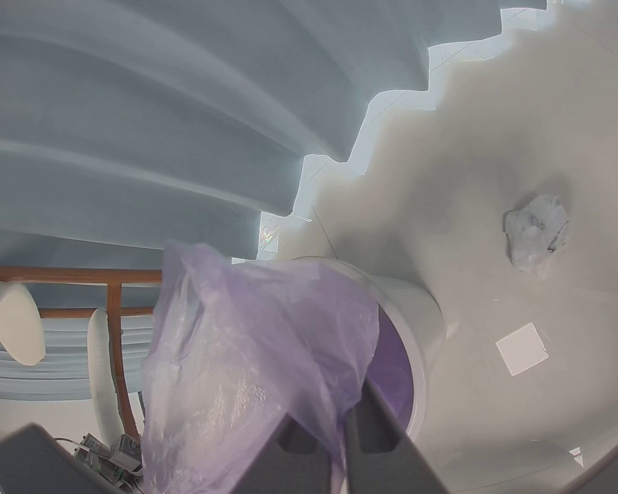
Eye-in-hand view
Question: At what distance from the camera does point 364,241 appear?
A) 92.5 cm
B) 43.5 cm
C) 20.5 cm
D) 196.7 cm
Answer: B)

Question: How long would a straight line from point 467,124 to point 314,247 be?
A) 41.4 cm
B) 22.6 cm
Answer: A)

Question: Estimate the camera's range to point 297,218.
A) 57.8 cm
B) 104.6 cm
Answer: A)

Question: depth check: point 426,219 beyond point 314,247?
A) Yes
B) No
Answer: B)

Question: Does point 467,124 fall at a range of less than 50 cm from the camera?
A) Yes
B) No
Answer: A)

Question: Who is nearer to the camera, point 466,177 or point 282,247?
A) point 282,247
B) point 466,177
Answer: B)

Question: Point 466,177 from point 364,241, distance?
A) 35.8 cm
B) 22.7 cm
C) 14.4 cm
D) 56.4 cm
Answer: B)

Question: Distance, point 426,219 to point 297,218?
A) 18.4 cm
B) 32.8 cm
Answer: B)

